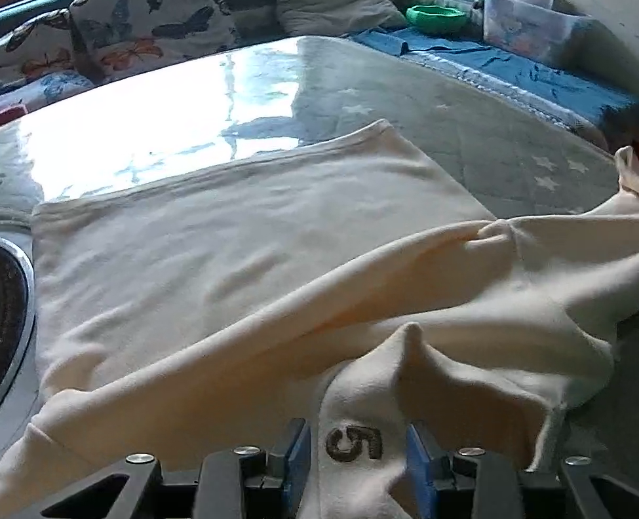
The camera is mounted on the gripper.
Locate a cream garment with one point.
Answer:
x=251, y=272
